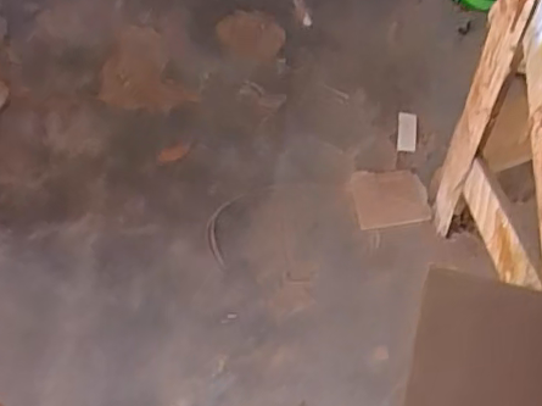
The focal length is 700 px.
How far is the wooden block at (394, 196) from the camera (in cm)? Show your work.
Edges: (351, 199), (428, 199)
Physical size ≈ 16.8 cm
Size in the image = 428 − 351 = 77 px
Distance = focal length × physical size / size in the image = 700 × 16.8 / 77 = 152.7 cm
